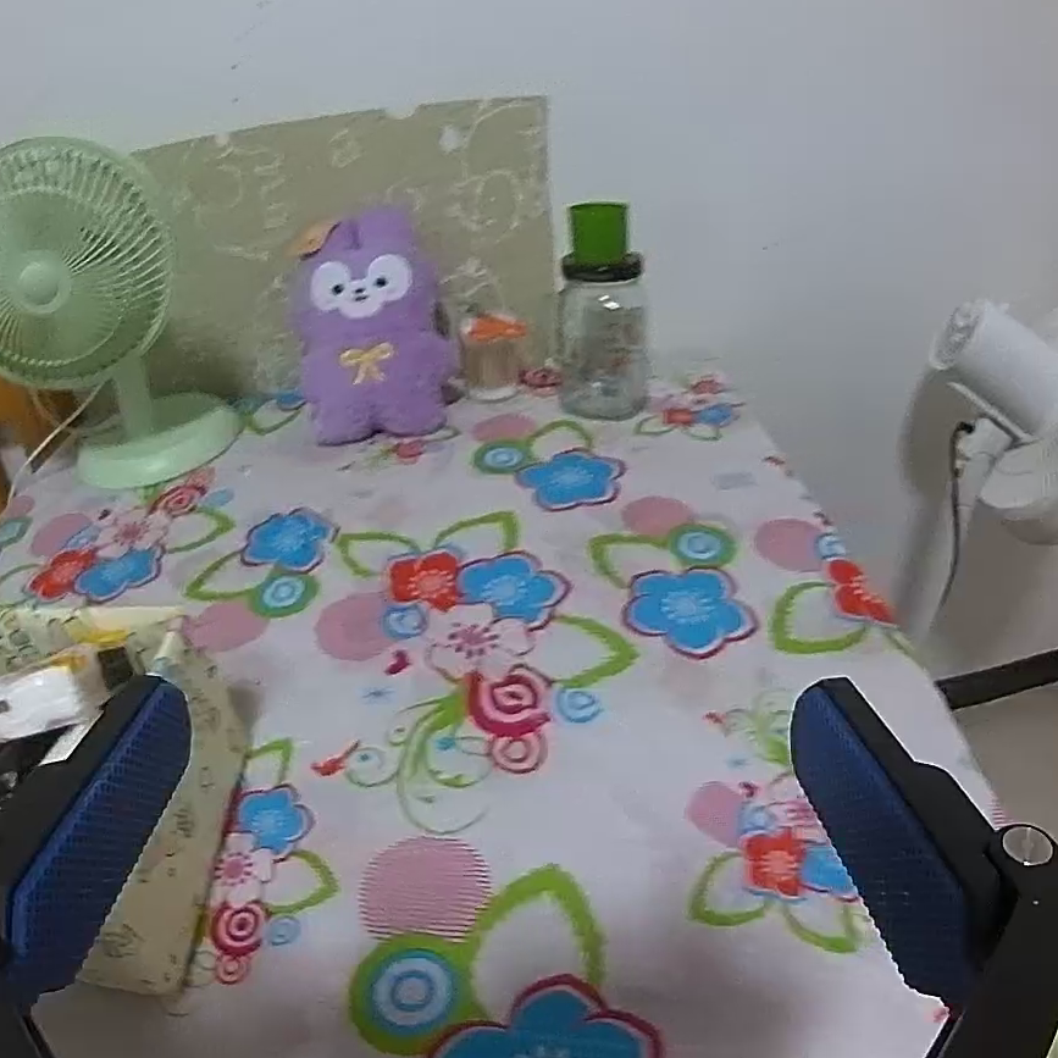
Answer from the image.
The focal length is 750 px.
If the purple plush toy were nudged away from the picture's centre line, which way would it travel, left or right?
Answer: left
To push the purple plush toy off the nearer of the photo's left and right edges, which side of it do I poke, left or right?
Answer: right
